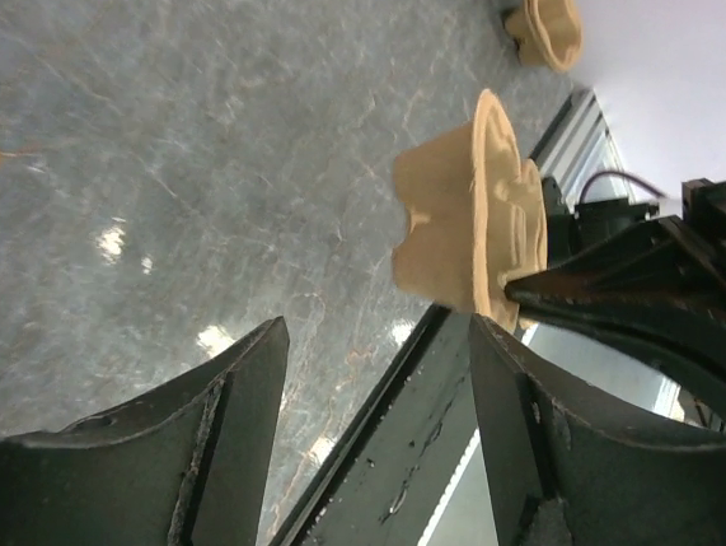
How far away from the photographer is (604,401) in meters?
0.083

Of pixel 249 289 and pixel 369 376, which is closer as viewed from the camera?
pixel 249 289

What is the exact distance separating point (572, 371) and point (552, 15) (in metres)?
0.454

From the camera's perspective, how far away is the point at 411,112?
0.475 m

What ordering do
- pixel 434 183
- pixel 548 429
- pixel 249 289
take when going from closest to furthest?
pixel 548 429, pixel 434 183, pixel 249 289

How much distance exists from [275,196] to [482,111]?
0.215 meters

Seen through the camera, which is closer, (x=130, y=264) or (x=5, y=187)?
(x=5, y=187)

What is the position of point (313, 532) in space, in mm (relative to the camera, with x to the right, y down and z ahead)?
(-38, 201, 388)

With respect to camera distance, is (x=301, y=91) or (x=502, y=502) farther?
(x=301, y=91)

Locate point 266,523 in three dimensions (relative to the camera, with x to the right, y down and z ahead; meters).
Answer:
(-0.070, 0.181, 0.363)

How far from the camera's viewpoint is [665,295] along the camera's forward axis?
20.8 cm

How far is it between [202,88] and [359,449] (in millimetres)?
306

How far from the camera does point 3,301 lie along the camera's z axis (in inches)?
10.56

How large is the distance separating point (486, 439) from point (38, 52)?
1.020 feet

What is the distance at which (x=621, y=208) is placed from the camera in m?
0.475

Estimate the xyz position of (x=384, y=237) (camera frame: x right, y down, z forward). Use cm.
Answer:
(2.0, -3.2, 44.7)

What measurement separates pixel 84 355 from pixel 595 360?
2.134ft

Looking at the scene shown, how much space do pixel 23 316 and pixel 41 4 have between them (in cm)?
17.5

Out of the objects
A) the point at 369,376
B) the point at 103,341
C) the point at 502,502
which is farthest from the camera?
the point at 369,376

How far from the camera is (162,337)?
320 millimetres

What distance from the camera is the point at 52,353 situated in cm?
28.2

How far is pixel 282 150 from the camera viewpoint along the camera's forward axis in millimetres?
382

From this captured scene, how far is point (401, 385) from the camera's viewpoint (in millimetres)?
458
